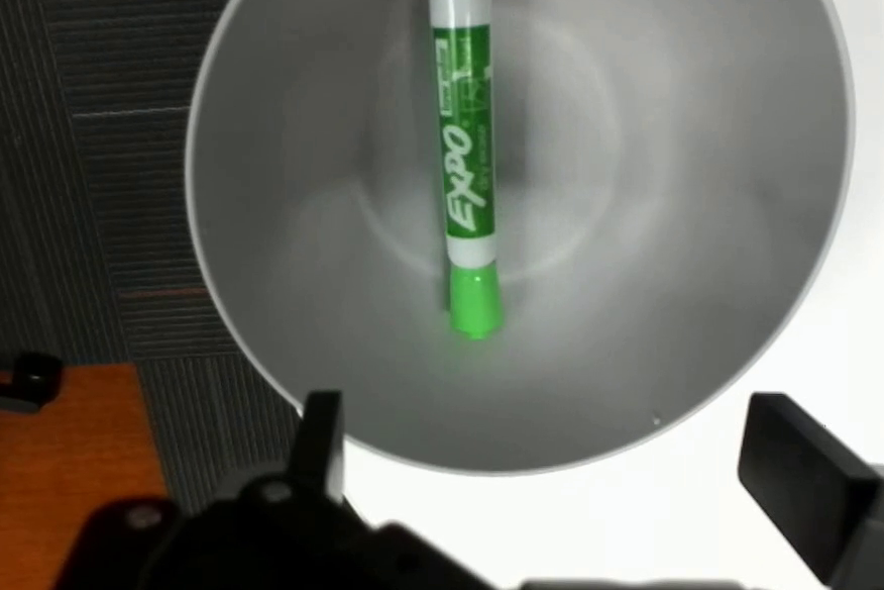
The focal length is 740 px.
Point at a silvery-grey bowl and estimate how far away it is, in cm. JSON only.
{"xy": [688, 232], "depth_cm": 24.1}
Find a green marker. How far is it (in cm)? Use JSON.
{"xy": [469, 140], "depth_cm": 22.9}
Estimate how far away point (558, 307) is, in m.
0.265
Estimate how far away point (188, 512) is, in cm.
126.6
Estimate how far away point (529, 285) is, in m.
0.268
